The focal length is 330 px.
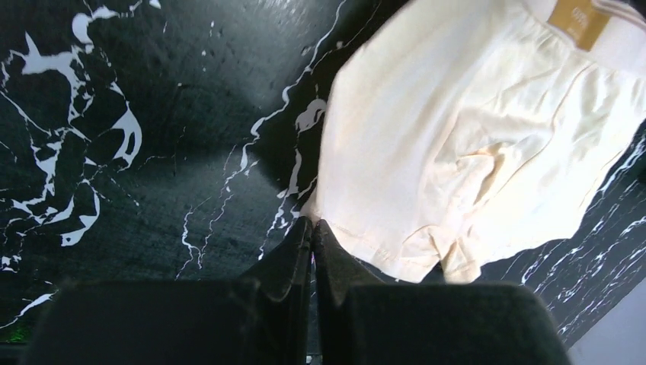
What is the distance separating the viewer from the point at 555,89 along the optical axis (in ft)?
0.784

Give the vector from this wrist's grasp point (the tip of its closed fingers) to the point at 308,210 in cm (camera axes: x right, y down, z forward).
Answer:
(-0.3, -0.2, 6.0)

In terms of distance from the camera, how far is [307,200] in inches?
8.09

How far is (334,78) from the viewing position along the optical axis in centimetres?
17.2

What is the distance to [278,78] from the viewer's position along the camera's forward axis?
0.161 metres

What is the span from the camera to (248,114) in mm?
164

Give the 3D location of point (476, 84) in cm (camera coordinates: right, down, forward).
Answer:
(10.3, -6.5, 21.1)

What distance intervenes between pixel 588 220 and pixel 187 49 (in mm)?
451

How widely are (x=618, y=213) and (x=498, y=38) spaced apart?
351mm

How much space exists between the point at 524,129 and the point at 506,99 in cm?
3.3

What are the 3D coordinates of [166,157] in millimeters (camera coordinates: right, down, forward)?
(-73, -14, 159)

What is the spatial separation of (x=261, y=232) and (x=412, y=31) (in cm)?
14.3

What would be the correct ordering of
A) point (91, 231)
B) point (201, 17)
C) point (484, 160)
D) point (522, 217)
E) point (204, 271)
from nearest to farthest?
point (201, 17)
point (91, 231)
point (204, 271)
point (484, 160)
point (522, 217)

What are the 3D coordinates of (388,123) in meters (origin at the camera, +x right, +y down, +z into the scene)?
(0.043, -0.038, 0.199)

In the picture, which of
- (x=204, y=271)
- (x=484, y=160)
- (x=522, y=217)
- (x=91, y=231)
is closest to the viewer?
(x=91, y=231)

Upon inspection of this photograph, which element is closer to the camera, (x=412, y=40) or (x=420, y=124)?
(x=412, y=40)

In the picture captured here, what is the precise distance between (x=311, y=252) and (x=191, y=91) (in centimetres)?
9.1

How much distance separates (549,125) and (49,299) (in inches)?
13.84

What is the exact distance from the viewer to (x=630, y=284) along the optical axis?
0.571m

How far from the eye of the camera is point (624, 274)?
1.741 ft

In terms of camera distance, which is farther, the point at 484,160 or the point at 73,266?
the point at 484,160

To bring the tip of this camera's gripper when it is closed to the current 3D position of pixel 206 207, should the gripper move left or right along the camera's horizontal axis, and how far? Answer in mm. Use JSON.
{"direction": "left", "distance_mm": 59}

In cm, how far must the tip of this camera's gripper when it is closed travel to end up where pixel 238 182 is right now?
5.5

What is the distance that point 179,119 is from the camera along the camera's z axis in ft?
0.501

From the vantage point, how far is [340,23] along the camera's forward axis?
159 millimetres

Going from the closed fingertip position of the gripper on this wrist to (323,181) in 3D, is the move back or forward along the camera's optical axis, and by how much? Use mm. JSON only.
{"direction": "forward", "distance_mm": 50}
